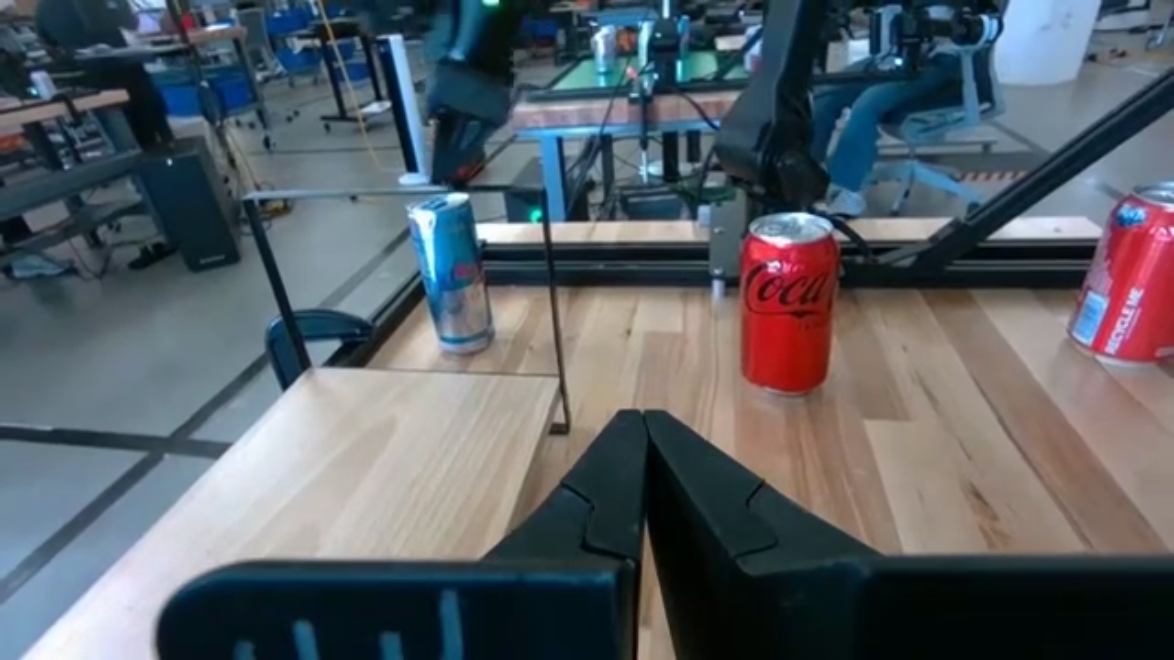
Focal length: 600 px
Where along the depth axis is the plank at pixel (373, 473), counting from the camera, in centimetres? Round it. Approx. 34 cm.
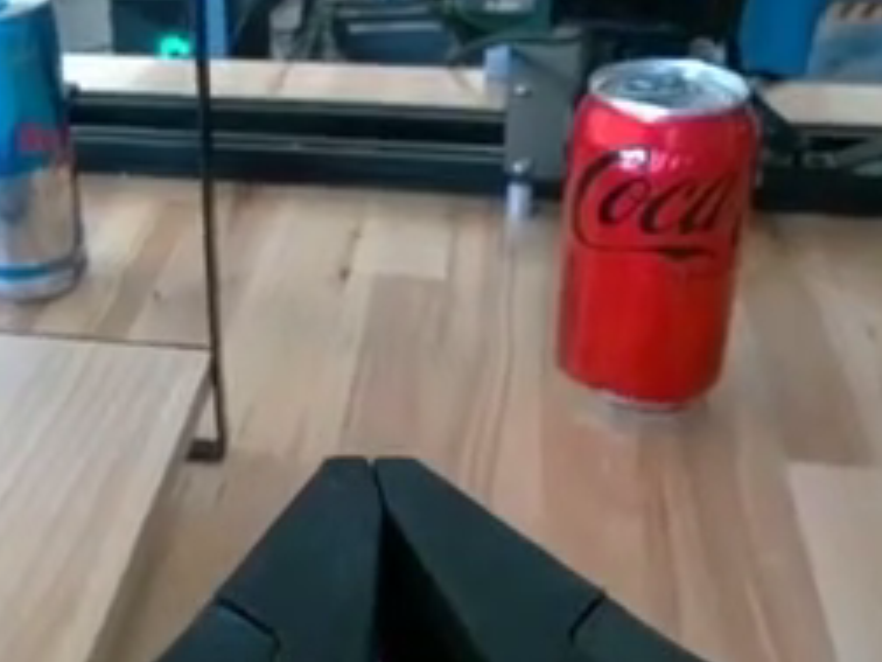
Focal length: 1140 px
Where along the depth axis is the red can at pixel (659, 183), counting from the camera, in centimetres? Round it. Approx. 39 cm.
